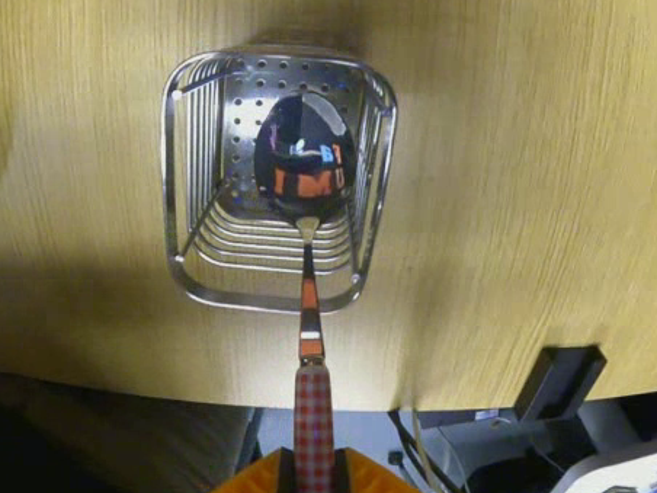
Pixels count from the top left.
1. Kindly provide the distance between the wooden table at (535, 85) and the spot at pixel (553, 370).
approximately 22.4 cm
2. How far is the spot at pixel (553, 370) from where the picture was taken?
approximately 30.8 cm
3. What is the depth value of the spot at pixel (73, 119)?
approximately 23.9 cm
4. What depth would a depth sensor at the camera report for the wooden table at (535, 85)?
approximately 22.4 cm
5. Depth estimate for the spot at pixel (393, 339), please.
approximately 31.5 cm
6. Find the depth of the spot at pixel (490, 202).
approximately 26.1 cm
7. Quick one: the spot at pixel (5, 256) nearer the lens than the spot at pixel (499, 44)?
no
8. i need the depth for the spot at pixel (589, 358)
approximately 31.0 cm
